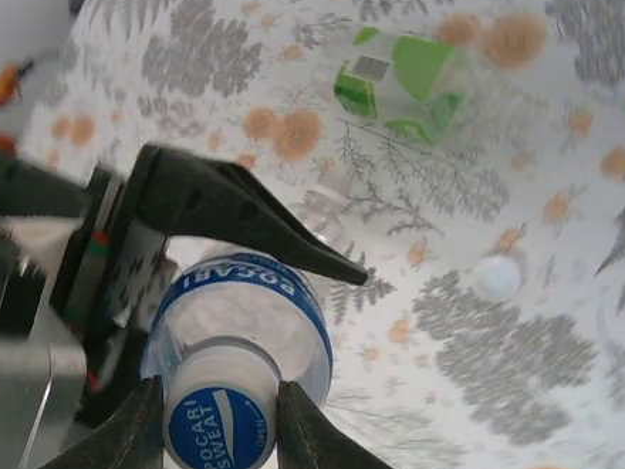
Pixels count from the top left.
Q: Which fits the blank to make this false, closer to or farther from: 'the blue label at [247, 273] is ___ the camera than the loose small white cap at [497, 275]'?
A: Farther from
Q: If the robot exchanged the positions of the blue label at [247, 273] and the loose small white cap at [497, 275], would the loose small white cap at [497, 275] appear on the left or right of the blue label at [247, 273]?
A: Left
Q: Does nudging the green label at [398, 85] on its right side, as the camera sees it, move it farther or closer, relative to the blue label at [247, 273]?
A: Closer
Q: At a constant speed, which of the blue label at [247, 273] or the green label at [398, 85] would the camera reach sooner if heading straight for it?
A: The blue label
Q: To keep a tool well away from the green label at [398, 85], on which side of the loose small white cap at [497, 275] should it wait, left or right in the image?
A: Right
